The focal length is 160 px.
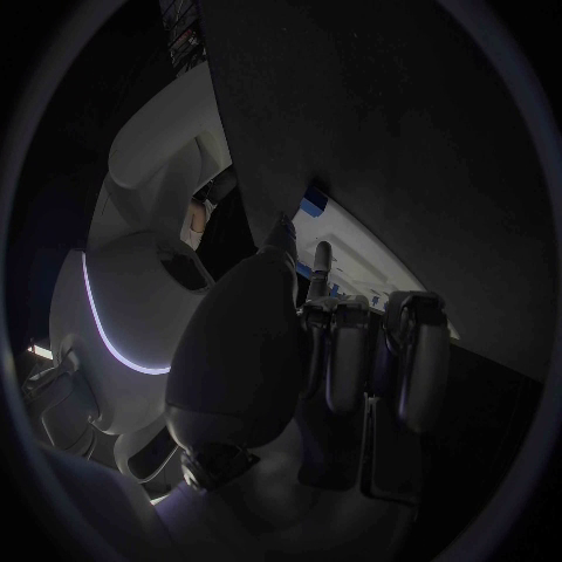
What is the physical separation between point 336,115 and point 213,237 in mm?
1530

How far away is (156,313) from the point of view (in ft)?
0.596

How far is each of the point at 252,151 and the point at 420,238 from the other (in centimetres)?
16.4

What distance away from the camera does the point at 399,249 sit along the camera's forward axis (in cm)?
13.6

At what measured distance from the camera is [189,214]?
3.018 feet

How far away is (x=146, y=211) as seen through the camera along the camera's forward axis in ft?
0.689

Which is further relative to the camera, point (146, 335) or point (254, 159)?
point (146, 335)

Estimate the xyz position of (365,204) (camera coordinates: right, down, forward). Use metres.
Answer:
(0.069, -0.052, 0.116)

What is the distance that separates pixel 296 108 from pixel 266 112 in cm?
2.4

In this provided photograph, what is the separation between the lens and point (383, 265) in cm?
17.9

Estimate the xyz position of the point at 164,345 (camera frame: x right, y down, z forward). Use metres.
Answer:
(-0.181, 0.079, 0.191)

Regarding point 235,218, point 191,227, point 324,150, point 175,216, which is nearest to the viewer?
point 324,150

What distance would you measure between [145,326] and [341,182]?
27.6cm

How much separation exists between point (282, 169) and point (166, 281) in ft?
0.653

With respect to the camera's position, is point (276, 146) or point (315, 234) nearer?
point (276, 146)

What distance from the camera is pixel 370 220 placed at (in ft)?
0.426

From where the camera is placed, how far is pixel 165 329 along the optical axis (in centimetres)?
19.2

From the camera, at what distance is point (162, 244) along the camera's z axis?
23.2cm

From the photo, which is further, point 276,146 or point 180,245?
point 180,245

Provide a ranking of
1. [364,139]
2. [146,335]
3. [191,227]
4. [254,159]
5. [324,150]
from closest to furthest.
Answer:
1. [364,139]
2. [324,150]
3. [254,159]
4. [146,335]
5. [191,227]

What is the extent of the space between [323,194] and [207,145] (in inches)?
12.64

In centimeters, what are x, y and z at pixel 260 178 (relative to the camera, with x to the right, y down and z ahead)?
(-2.7, -9.6, 16.8)

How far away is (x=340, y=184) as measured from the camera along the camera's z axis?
4.46 inches
